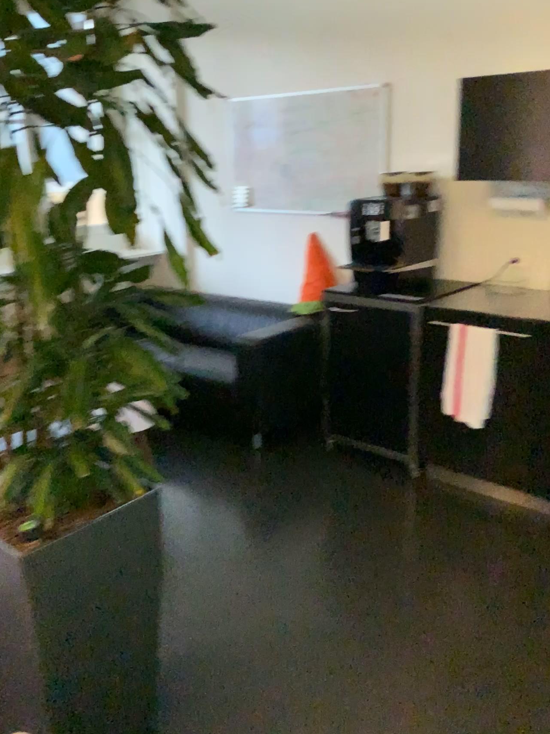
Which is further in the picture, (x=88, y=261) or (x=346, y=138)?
(x=346, y=138)

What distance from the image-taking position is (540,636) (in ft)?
7.56

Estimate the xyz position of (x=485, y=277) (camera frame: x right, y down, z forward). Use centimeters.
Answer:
(109, -46, 353)

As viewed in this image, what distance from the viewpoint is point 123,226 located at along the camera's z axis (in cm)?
141

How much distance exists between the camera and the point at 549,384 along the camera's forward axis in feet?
9.27

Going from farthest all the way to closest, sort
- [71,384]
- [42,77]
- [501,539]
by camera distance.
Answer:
[501,539], [71,384], [42,77]

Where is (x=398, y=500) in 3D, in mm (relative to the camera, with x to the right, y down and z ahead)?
(580, 630, 3234)

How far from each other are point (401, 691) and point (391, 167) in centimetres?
264

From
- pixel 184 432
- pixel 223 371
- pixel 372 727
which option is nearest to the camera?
pixel 372 727

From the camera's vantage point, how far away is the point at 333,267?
162 inches

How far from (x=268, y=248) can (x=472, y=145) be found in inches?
65.9

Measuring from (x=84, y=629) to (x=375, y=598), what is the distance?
1199 millimetres

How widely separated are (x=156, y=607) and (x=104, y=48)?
56.5 inches

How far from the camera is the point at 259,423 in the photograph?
3766mm

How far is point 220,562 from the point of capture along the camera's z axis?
2.78m

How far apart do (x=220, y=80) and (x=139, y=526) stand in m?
3.39

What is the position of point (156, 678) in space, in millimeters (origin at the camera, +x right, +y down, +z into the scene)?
(-363, 948, 2109)

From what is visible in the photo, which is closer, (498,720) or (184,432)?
(498,720)

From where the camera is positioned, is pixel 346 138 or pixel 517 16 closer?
pixel 517 16

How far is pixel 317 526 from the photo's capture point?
3035 mm

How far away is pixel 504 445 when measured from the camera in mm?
3021

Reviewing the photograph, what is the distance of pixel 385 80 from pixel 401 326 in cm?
138

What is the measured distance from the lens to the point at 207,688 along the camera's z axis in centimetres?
213
